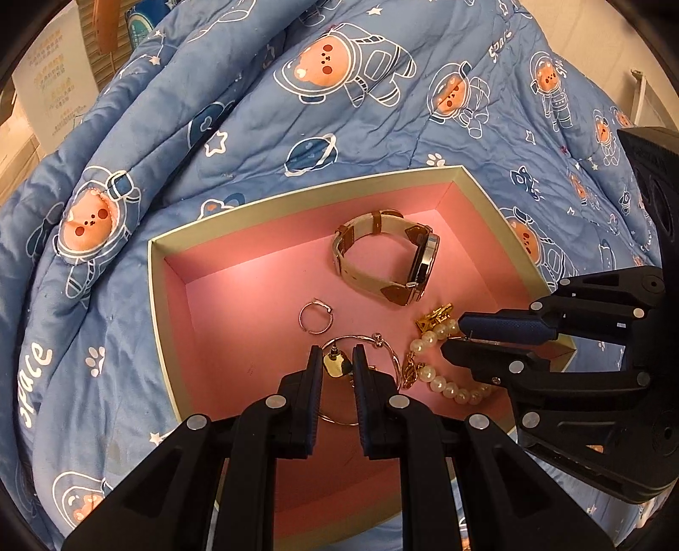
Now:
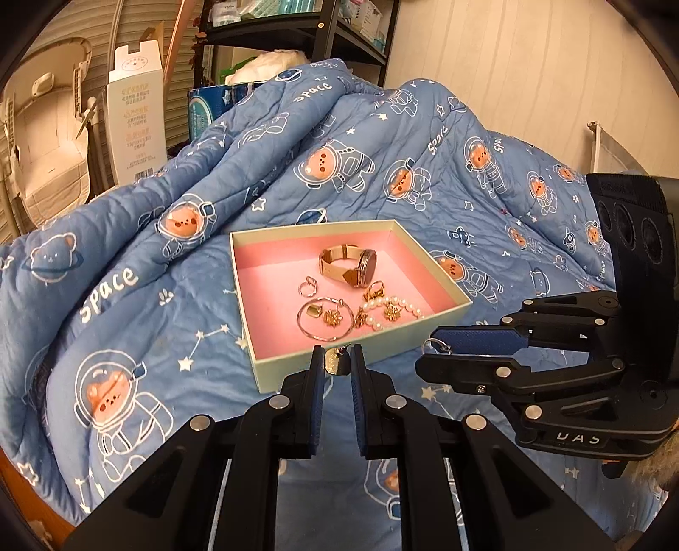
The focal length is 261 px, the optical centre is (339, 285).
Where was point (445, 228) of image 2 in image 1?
[506, 167]
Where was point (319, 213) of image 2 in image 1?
[325, 142]
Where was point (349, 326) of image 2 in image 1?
hidden
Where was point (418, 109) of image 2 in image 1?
[477, 0]
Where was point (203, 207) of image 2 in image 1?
[112, 183]
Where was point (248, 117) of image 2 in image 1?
[198, 14]
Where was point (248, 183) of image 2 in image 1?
[188, 115]
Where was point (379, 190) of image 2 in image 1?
[421, 104]
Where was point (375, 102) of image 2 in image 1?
out of view
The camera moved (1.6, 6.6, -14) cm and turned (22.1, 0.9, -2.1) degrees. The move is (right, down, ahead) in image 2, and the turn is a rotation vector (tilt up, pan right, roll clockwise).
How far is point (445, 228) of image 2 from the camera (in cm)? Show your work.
Match in image 1: (506, 167)
Lens distortion: too large to triangulate
Depth by eye ≈ 42.2 cm
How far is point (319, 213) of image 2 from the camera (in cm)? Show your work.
Match in image 1: (325, 142)
Lens distortion: too large to triangulate
Depth by eye ≈ 36.6 cm
